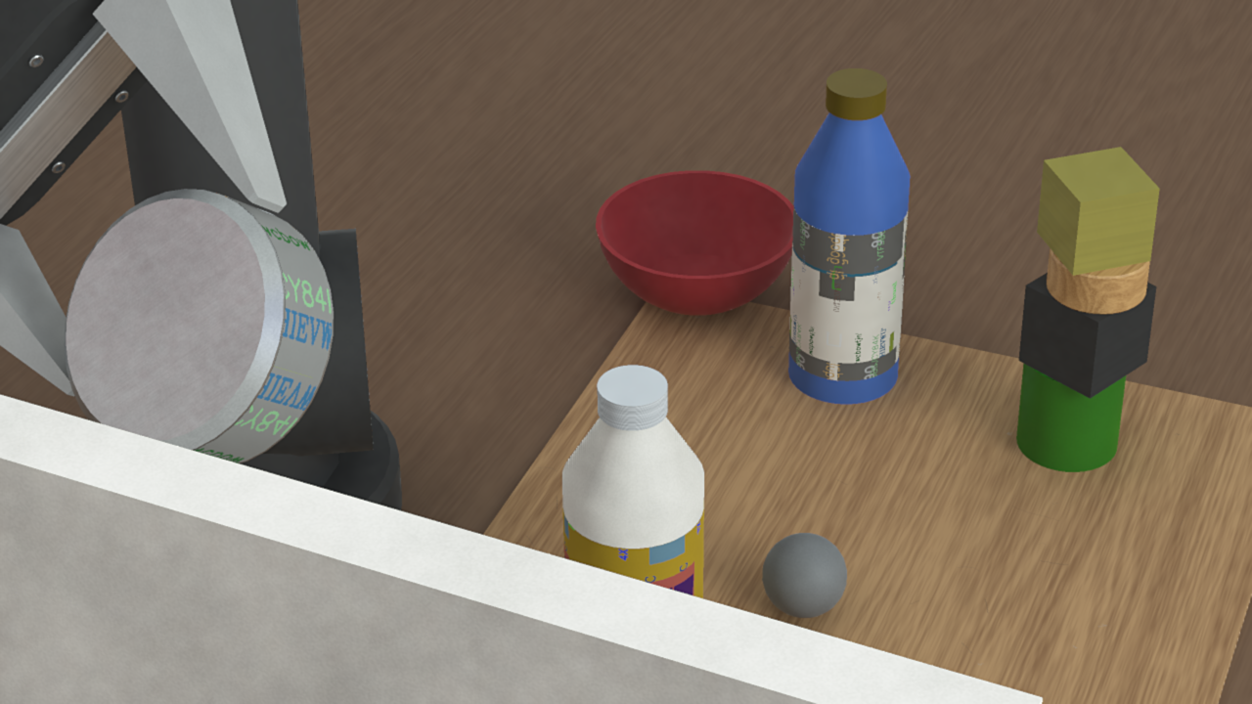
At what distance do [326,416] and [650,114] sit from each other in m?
0.48

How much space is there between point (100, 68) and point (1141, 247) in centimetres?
57.4

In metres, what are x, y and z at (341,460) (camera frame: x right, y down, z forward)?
(-0.139, 0.053, 1.280)

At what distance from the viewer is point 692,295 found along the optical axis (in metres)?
1.40

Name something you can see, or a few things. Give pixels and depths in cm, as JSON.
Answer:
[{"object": "block", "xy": [1097, 210], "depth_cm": 123.0}, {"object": "cube", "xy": [1083, 339], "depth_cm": 126.6}]

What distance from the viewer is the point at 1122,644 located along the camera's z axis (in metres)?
1.21

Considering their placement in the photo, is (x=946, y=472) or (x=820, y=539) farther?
(x=946, y=472)

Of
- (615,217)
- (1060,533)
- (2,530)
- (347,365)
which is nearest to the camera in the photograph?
(2,530)

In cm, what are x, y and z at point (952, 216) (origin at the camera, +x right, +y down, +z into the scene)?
(19.1, -7.9, 152.6)

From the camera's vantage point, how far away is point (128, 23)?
0.84 m

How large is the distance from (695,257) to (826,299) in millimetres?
159

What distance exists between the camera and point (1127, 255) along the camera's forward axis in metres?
1.25

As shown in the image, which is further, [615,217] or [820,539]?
[615,217]

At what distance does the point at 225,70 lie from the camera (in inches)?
33.13

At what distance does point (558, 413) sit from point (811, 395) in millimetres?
133

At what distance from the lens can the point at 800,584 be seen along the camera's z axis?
120.4 cm

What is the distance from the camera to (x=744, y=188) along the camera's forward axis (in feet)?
4.83

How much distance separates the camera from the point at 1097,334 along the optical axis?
49.51 inches
